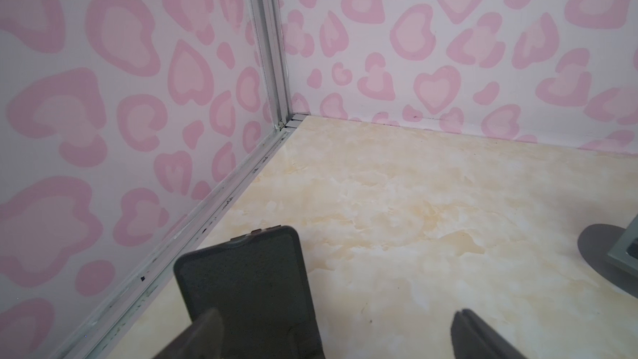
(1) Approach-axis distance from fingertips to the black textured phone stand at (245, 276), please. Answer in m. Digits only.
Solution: 0.042
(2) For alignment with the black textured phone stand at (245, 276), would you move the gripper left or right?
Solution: left
